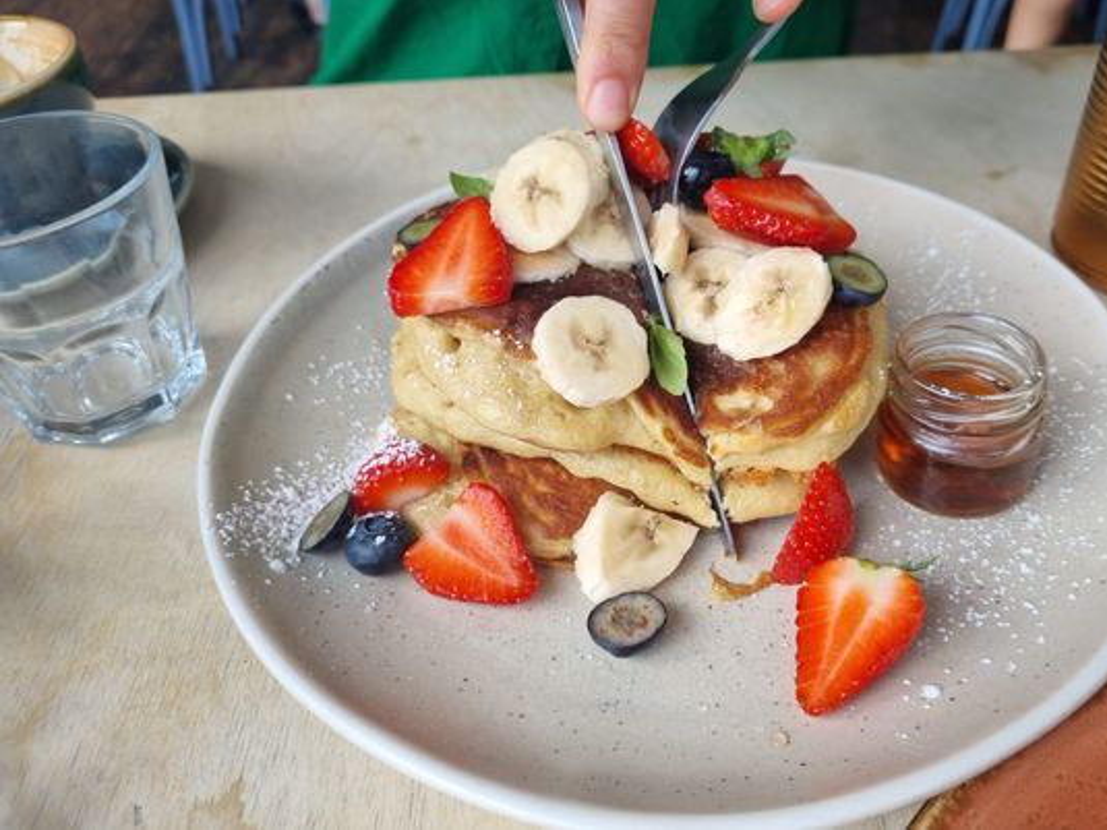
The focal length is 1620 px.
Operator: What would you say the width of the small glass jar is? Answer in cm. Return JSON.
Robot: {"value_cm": 4.1}
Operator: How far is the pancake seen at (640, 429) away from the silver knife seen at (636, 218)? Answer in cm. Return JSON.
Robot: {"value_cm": 5.5}
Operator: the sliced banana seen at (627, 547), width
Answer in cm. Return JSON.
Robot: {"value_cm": 3.1}
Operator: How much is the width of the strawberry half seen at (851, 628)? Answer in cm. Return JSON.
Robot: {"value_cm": 2.8}
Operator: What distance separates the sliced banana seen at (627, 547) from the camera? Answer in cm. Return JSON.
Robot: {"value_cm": 40.4}
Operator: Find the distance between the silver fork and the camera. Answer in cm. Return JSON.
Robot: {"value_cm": 42.7}
